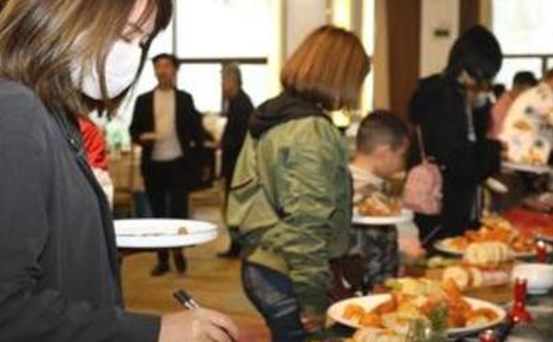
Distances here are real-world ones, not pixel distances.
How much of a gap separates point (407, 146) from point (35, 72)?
2.52 metres

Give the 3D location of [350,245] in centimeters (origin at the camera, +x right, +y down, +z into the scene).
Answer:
(23, 23, 292)

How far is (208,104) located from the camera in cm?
1248

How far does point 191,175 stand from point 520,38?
5709 millimetres

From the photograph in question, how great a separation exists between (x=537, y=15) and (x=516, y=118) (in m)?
5.56

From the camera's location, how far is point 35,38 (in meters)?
1.29

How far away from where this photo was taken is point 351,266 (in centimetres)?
294

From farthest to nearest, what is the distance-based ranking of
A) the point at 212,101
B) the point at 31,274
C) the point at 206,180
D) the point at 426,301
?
the point at 212,101 → the point at 206,180 → the point at 426,301 → the point at 31,274

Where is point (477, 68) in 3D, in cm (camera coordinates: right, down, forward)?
(93, -47, 430)

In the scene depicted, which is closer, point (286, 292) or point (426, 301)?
point (426, 301)

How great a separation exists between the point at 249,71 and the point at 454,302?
10187 millimetres

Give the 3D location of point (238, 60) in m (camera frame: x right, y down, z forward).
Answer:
(-0.50, -1.45, 12.43)

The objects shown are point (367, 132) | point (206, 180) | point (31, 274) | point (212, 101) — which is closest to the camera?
point (31, 274)

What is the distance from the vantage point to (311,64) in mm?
2640

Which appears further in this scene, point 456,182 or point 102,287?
point 456,182

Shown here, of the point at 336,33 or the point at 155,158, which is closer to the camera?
the point at 336,33

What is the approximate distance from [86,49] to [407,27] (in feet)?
35.3

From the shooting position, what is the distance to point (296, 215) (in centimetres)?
250

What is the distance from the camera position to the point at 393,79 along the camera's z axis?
1200 cm

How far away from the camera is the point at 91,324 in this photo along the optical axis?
1265mm

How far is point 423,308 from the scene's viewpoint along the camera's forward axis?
2.13m

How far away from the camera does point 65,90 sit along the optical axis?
133cm

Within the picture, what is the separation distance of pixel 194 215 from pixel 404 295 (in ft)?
25.2
